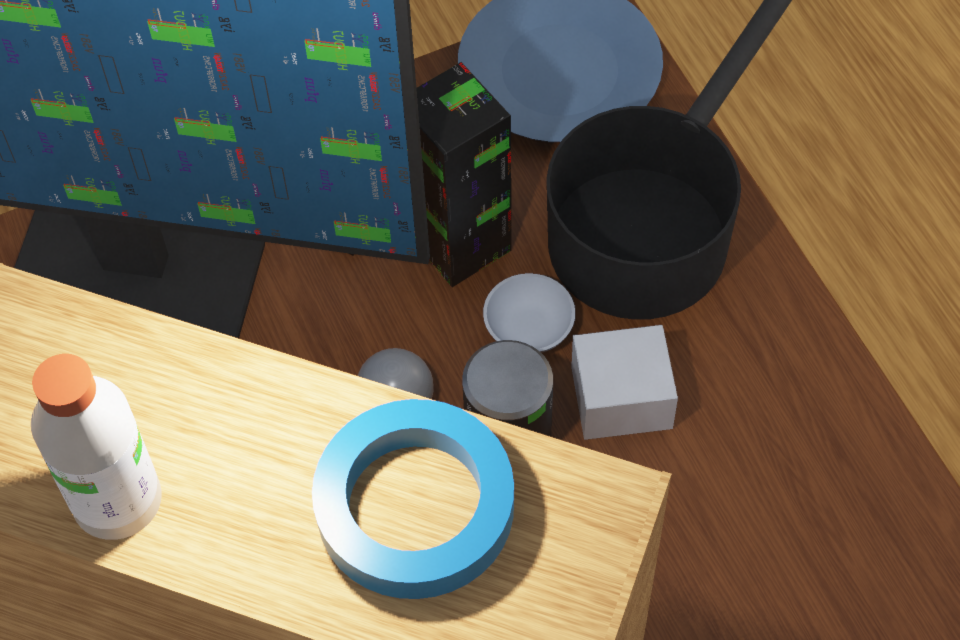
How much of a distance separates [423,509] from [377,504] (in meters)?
0.027

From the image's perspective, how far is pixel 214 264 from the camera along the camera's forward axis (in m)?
1.628

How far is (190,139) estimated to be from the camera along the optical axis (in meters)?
1.403

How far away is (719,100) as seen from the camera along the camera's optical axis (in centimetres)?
160.6

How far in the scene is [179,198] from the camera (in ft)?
4.857

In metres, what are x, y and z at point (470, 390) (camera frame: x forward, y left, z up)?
(1.444, 0.008, -0.057)

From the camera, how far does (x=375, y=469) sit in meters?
1.036

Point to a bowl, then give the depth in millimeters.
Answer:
(529, 311), 1604 millimeters

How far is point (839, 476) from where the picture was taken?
59.83 inches

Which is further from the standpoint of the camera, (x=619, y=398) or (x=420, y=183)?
(x=619, y=398)

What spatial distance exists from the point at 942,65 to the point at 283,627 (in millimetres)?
1915

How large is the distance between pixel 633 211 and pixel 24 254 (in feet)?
1.844

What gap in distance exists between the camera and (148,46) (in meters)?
1.308

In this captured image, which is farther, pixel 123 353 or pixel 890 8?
pixel 890 8

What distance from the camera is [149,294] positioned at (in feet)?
5.293

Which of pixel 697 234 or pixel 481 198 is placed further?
pixel 697 234

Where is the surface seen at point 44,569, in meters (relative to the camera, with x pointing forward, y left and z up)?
(1.054, 0.257, -0.147)

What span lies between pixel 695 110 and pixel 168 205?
0.475 m
